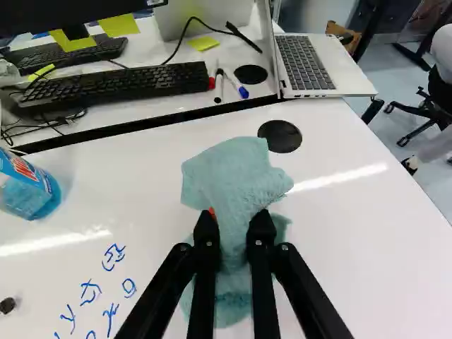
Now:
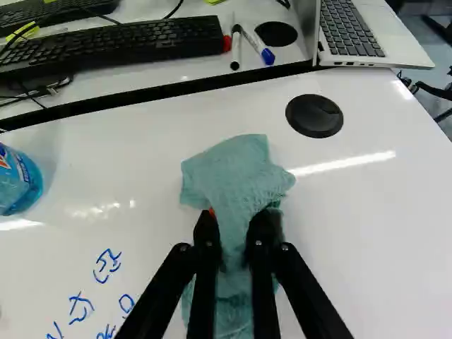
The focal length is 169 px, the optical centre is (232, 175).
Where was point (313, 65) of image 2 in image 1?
[278, 98]
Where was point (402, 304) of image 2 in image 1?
[350, 279]
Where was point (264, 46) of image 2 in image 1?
[240, 85]
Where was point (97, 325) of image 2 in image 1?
[103, 305]
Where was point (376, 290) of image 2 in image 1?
[327, 268]
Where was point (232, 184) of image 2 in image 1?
moved
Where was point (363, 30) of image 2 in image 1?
[319, 68]
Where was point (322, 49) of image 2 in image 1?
[285, 86]
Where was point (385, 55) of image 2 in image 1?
[335, 87]
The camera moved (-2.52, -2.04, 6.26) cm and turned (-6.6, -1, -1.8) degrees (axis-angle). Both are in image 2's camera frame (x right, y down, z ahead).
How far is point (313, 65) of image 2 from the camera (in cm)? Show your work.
Same point in image 1: (278, 98)
Lens distortion: small
Corrected for the turn = (278, 98) rotated by (6.6, 1, 1.8) degrees = (287, 74)
Parallax in x = 287 − 313 = -26 px
Pixels from centre = 287 − 232 = 55 px
Depth = (focal length × move right − pixels from centre × move ahead) / parallax = (169 × (-2.52) − 55 × 6.26) / (-26) = (-425.88 − 344.3) / (-26) = -770.18 / (-26) = 29.6 cm
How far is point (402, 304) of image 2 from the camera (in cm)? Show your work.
Same point in image 1: (350, 279)
Lens distortion: too large to triangulate
Estimated depth ≈ 17.1 cm
